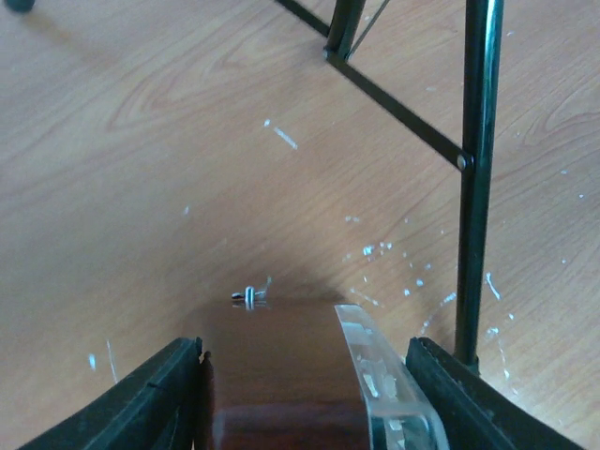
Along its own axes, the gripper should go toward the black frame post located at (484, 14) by 6.8 cm to the right and 8.6 cm up.
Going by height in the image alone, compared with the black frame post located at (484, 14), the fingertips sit lower.
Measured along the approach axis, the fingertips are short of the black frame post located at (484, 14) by 8.5 cm.
